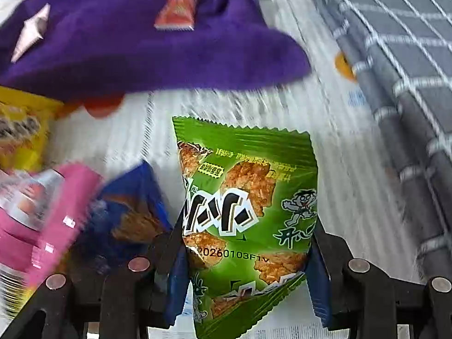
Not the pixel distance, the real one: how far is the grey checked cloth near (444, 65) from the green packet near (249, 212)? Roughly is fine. The distance is about 0.18 m.
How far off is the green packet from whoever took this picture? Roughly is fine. Roughly 0.08 m from the viewpoint.
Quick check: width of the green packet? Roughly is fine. The green packet: about 0.04 m.
